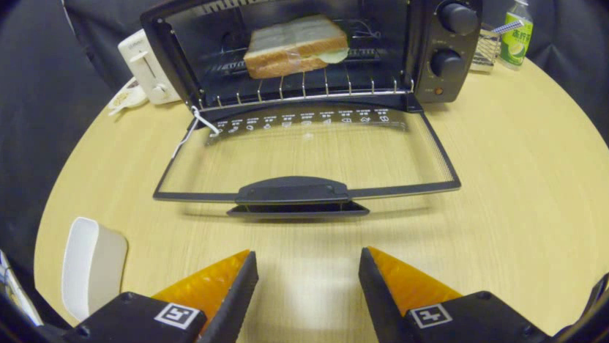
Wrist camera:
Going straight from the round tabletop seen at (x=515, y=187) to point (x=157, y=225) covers 37.1 cm.
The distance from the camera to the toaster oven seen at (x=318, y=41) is 19.1 cm.
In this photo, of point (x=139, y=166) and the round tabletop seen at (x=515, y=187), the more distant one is point (x=139, y=166).
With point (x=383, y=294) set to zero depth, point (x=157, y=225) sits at 12.4 cm.
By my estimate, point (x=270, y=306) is 15.0 cm from the camera.
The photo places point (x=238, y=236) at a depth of 19.4 cm.
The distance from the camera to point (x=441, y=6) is 12.9 cm.
